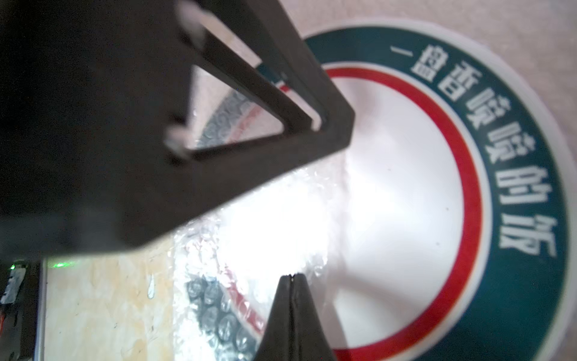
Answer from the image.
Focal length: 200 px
the surface at column 63, row 331 camera range: 202 millimeters
the surface at column 134, row 316 depth value: 163 millimeters
depth at the surface at column 342, row 268: 101 millimeters
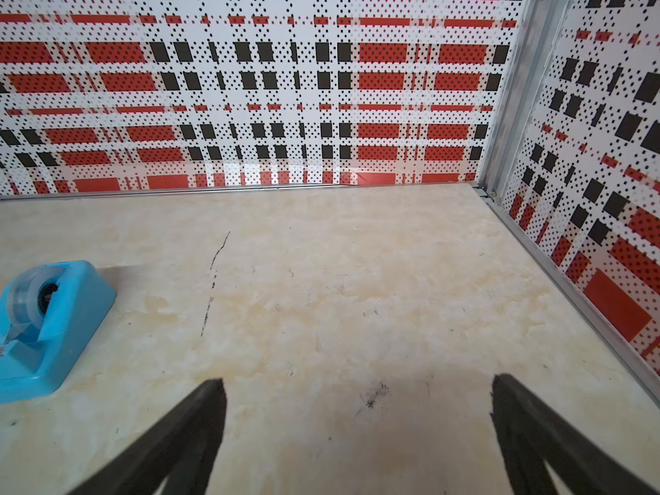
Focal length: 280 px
the surface at column 26, row 131 camera range: 450 millimeters
the surface at column 231, row 411 depth value: 209 millimeters
depth at the surface at column 260, row 156: 477 millimeters
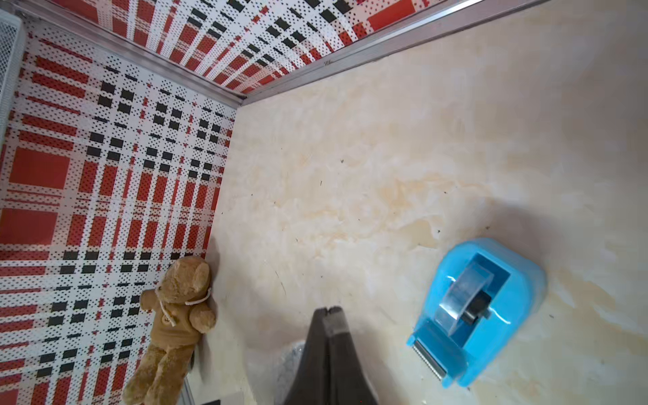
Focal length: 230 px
the surface at column 431, row 48 camera range: 256 millimeters
the surface at column 343, row 251 depth value: 293 millimeters
depth at the surface at column 288, row 86: 494 millimeters
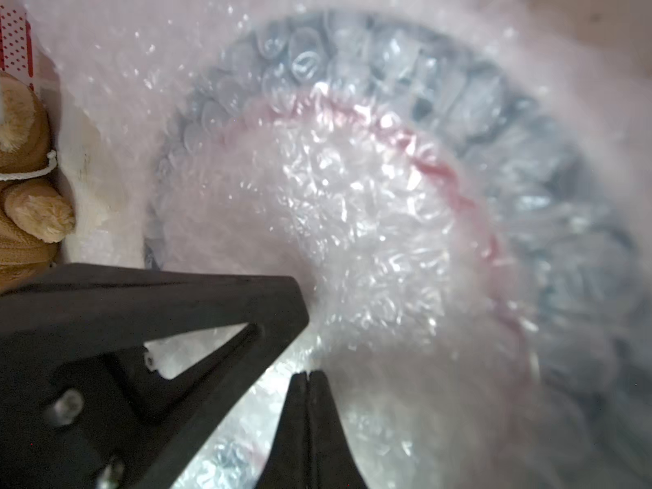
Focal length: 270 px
the surface at column 498, row 214 camera range: 67 millimeters
the surface at column 610, row 295 depth value: 60 millimeters
depth at the surface at column 511, row 469: 73 millimeters
